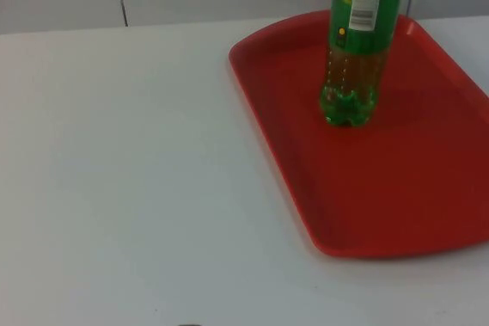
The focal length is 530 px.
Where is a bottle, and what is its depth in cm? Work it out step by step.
Position in the image: (362, 29)
Edges: (326, 57), (384, 64)
Size in pixels = sqrt((384 - 326)^2 + (64 - 57)^2) = 58 px
Real size ≈ 5.8 cm
Distance from the camera = focal length * real size / size in pixels = 530 * 5.8 / 58 = 53.0 cm
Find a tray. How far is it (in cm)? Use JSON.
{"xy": [394, 187], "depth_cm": 52.7}
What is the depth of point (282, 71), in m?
0.661
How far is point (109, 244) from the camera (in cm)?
49.3
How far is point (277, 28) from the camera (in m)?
0.674
